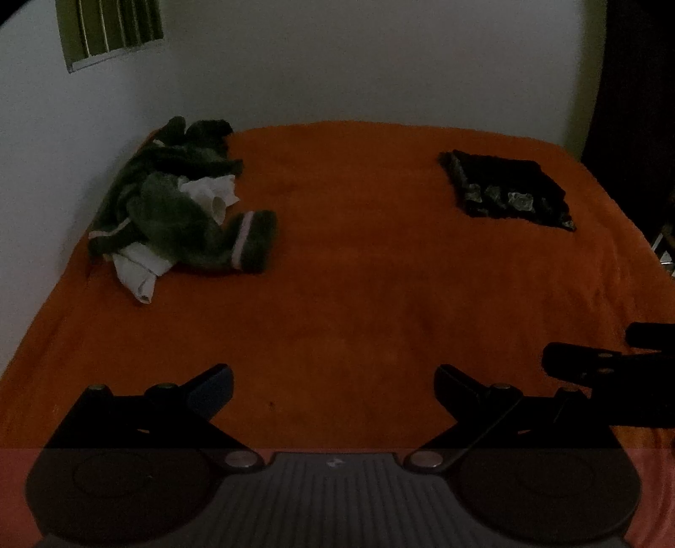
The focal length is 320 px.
d(pixel (134, 234), the orange bed near (358, 261)) (cm)	41.5
more distant of pixel (184, 128) / pixel (134, 234)	pixel (184, 128)
the orange bed near (358, 261) z-depth (cm)	50.2
the white garment near (137, 269) observed depth (cm)	45.8
depth of pixel (157, 85) (cm)	83.8
nearest to cam (pixel (245, 174)|pixel (171, 313))	pixel (171, 313)
pixel (153, 248) depth from viewpoint (cm)	48.1
estimated depth of pixel (412, 355) (cm)	38.9
